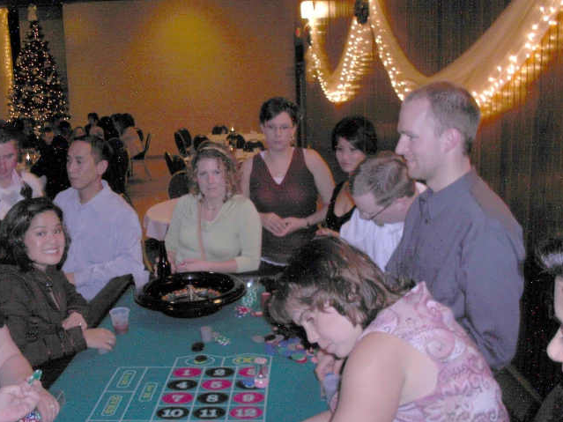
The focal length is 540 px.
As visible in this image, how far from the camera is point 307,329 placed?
1299 millimetres

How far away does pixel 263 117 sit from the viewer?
10.5ft

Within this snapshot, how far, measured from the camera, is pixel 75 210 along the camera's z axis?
2.87 meters

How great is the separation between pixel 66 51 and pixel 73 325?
12.0 metres

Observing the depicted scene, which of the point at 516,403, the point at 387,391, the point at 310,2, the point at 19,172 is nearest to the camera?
the point at 387,391

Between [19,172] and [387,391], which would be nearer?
[387,391]

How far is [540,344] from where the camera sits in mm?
2538

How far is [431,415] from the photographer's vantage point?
3.77 feet

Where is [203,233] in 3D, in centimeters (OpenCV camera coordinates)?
(-40, 12, 279)

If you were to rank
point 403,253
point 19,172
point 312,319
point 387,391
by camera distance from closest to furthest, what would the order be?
point 387,391
point 312,319
point 403,253
point 19,172

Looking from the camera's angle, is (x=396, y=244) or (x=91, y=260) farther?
(x=91, y=260)

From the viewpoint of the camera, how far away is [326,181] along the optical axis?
10.8ft

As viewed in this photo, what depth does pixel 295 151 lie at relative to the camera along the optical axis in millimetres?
3275

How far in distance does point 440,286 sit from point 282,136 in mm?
1738

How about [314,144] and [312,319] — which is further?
[314,144]

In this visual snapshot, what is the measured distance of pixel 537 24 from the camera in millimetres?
2163

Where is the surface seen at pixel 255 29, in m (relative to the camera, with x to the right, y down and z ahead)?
(-0.60, -4.11, 12.32)

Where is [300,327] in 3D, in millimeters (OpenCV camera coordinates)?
(67, 422, 1980)

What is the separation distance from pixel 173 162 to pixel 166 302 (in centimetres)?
545

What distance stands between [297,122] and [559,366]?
6.22 feet

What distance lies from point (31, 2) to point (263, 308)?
12817 millimetres

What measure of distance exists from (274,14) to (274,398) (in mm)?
11780

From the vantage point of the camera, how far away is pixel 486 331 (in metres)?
1.55
